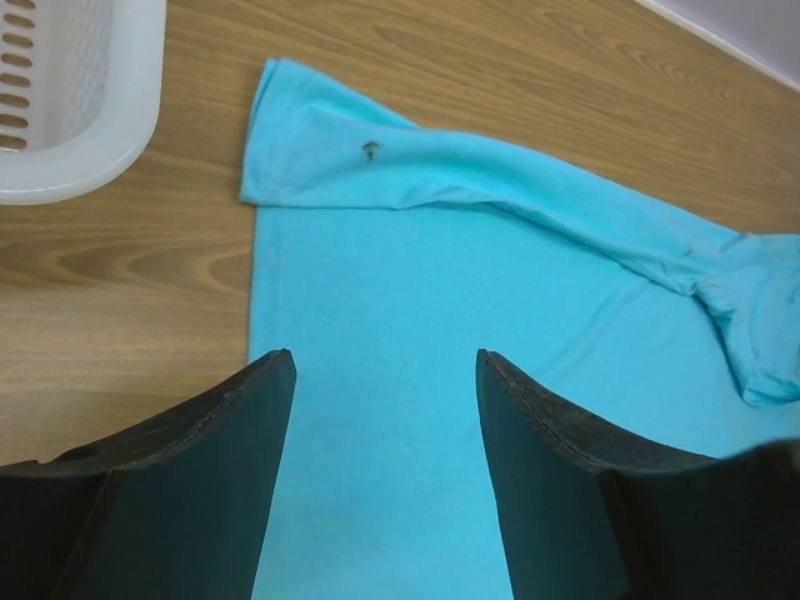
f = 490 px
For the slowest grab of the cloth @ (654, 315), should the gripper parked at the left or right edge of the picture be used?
Left
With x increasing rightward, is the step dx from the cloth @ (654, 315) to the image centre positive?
No
